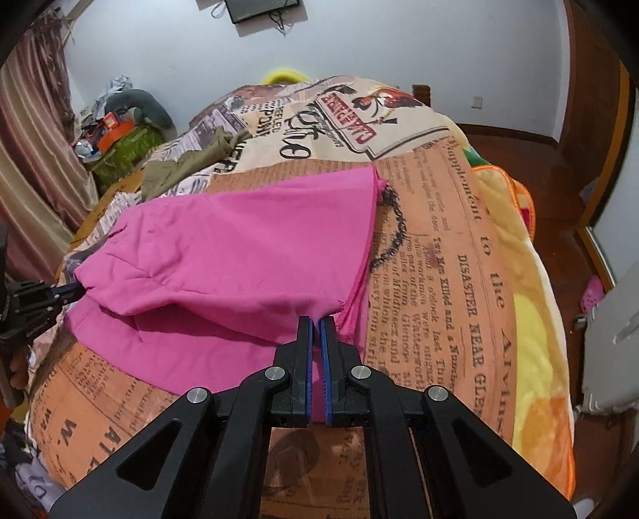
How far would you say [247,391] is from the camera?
0.068m

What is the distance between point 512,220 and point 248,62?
1.604 m

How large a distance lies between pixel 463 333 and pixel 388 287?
0.074 m

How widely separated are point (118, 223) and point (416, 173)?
40.3cm

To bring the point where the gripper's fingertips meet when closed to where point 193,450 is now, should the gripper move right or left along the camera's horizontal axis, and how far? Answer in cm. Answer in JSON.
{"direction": "left", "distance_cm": 3.3}

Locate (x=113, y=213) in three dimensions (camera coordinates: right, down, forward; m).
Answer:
(-0.483, -0.126, 0.443)

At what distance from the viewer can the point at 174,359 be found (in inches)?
5.77

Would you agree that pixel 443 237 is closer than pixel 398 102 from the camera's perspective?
Yes

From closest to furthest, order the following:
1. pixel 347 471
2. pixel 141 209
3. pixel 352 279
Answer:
pixel 347 471
pixel 352 279
pixel 141 209

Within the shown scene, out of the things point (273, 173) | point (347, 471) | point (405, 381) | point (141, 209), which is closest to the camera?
point (347, 471)

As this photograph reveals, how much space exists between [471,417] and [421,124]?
41.4 centimetres

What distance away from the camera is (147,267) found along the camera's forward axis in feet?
0.618

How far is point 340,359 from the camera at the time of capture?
0.087 meters

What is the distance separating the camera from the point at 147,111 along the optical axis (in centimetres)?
116.4

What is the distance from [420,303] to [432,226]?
0.097m

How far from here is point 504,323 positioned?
156mm

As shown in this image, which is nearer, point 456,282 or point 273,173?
point 456,282

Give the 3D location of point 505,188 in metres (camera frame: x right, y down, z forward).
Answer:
(0.247, -0.098, 0.231)

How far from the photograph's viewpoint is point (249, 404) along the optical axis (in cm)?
6.2

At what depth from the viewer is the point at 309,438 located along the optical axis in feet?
0.366

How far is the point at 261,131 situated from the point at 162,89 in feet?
4.677

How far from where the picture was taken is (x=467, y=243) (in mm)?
210

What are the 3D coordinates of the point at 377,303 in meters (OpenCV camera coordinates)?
(0.050, 0.029, 0.183)

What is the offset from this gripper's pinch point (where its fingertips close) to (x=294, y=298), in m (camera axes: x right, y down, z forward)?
(-0.011, -0.019, 0.000)

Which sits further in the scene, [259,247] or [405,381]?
[259,247]

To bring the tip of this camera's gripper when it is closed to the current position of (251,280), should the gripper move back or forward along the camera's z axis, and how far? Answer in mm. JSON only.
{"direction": "forward", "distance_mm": 57}

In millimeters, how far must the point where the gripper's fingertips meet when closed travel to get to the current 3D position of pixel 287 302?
22
